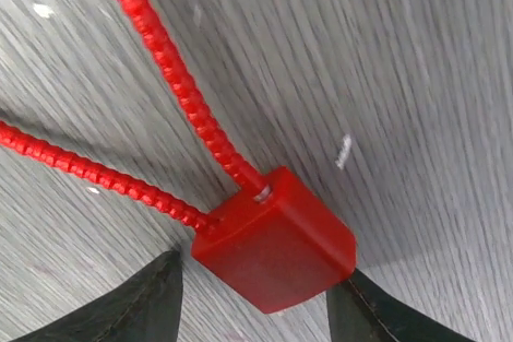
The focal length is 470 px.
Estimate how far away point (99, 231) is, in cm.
14.4
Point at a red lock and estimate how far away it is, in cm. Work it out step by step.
Position in the image: (277, 247)
Opposite edges: (228, 199), (321, 292)
Size in the image = sqrt((321 - 228)^2 + (292 - 199)^2) = 132 px
Real size: about 3.5 cm
Depth = focal length * real size / size in the image = 470 * 3.5 / 132 = 12.5 cm
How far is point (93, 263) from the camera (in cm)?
15.5
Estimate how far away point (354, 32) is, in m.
0.10
